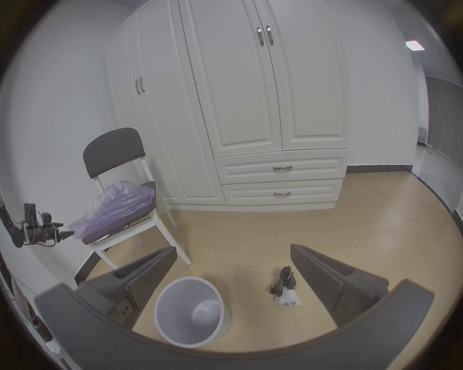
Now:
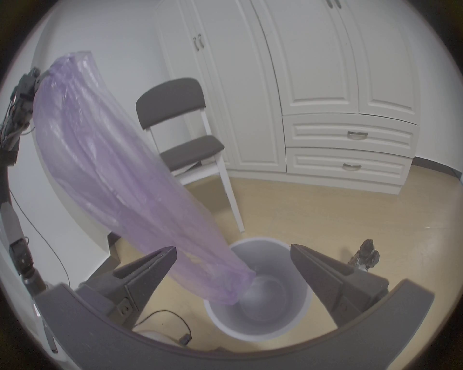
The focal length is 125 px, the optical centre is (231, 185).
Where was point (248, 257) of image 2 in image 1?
[186, 291]
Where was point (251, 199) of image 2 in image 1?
[197, 232]
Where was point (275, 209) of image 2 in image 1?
[217, 240]
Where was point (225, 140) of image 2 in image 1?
[169, 179]
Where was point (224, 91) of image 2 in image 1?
[163, 136]
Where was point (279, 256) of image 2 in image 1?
[207, 289]
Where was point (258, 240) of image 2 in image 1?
[187, 279]
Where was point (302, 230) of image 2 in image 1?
[240, 257]
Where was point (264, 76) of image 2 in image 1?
[196, 124]
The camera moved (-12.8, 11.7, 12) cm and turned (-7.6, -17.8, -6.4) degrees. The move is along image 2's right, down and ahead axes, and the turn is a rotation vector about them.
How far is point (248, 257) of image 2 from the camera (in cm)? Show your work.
In image 1: (186, 291)
Lens distortion: too large to triangulate
Depth ~ 33.0 cm
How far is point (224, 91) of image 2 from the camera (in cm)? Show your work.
In image 1: (163, 136)
Lens distortion: too large to triangulate
Depth ~ 67.1 cm
